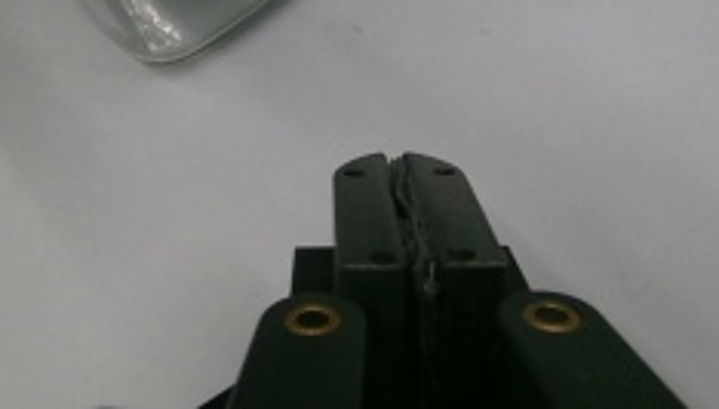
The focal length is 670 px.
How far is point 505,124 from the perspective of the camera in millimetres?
169

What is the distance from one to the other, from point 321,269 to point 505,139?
92 mm

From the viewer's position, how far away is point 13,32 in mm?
191

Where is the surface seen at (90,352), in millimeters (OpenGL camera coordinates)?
(-62, -34, -155)

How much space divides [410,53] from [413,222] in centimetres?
10.1

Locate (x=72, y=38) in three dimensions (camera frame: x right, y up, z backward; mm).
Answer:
(-84, 49, -189)

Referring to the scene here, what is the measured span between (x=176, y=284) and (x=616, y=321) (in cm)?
10.0

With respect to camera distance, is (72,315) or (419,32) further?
(419,32)

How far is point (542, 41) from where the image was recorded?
0.177 metres

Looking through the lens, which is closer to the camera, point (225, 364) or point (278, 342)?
point (278, 342)

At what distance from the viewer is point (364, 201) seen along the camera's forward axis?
9.1 cm

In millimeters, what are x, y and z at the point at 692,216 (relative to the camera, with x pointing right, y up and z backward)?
(77, -3, -157)

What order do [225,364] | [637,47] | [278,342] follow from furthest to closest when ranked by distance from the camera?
[637,47], [225,364], [278,342]

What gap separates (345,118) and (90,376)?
8.7cm

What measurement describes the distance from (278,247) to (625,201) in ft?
0.272

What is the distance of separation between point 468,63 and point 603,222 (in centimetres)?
5.4

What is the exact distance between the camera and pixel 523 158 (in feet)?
0.542

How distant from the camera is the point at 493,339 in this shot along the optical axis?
7.3 centimetres

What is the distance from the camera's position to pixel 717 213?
15.7cm

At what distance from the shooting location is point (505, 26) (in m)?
0.180

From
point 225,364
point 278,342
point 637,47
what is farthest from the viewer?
point 637,47

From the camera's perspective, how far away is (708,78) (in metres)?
0.170
